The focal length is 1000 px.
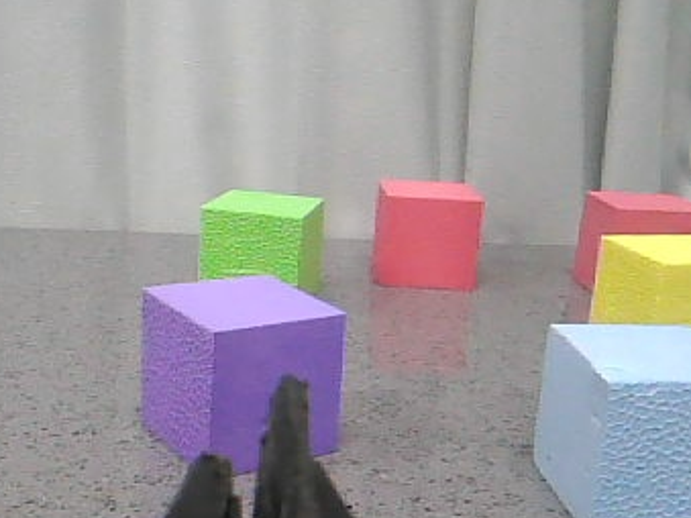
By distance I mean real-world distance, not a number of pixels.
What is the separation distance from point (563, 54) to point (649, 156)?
10.7cm

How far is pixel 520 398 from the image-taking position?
1.553 feet

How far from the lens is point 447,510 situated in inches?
14.22

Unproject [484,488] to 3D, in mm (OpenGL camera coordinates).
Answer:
(52, -87, -382)

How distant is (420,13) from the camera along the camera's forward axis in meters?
0.750

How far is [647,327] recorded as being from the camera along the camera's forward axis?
1.301 feet

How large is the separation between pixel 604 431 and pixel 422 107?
45.9 cm

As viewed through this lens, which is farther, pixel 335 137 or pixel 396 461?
pixel 335 137

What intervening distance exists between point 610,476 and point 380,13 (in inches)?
18.63

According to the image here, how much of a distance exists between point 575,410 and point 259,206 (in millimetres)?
258

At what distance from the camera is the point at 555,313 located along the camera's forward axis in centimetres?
61.6

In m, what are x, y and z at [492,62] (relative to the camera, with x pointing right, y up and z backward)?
(0.106, 0.143, -0.750)

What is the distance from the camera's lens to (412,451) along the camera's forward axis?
1.333 feet

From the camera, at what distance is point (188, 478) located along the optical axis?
109mm

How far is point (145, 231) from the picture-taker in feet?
2.481

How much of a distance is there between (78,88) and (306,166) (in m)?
0.178

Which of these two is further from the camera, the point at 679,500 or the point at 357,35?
the point at 357,35

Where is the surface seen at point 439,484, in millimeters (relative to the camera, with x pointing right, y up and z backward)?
(35, -86, -380)

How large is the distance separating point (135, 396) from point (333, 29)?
386mm

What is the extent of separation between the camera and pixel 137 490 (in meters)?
0.356

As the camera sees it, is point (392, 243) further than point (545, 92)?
No

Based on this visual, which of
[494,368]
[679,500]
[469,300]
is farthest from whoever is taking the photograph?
[469,300]

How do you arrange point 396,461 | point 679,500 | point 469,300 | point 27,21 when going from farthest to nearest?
point 27,21, point 469,300, point 396,461, point 679,500
